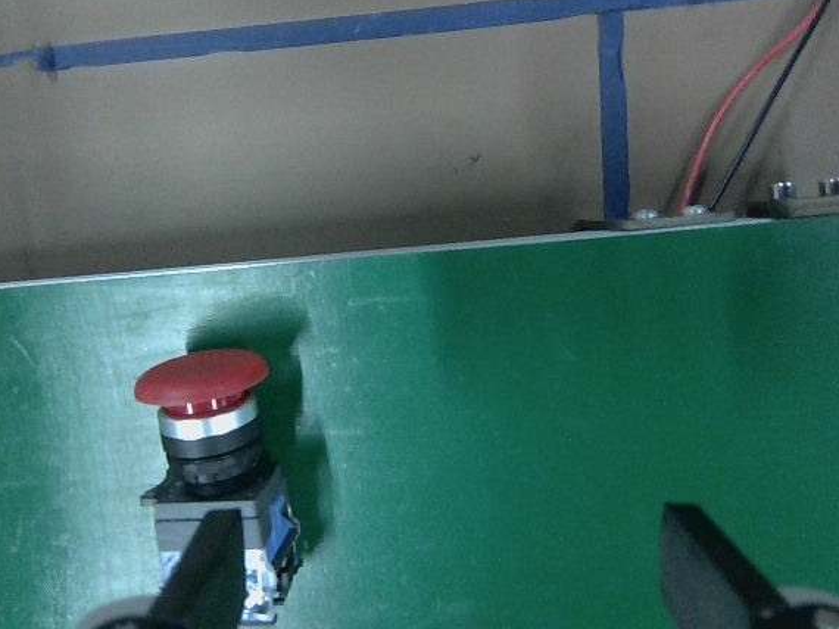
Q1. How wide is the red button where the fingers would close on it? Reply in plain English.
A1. The red button: about 2.1 centimeters.

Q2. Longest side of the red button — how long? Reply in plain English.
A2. Best guess, 3.9 centimeters.

